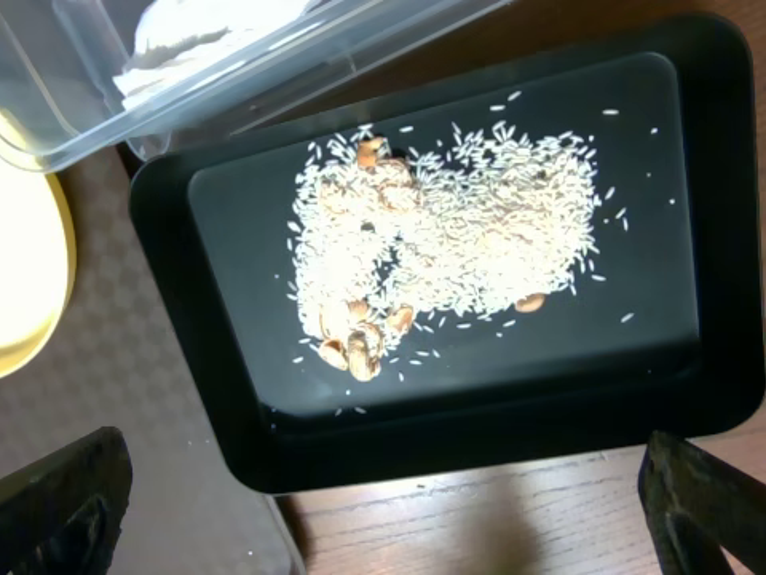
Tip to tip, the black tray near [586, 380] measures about 27.5 cm.
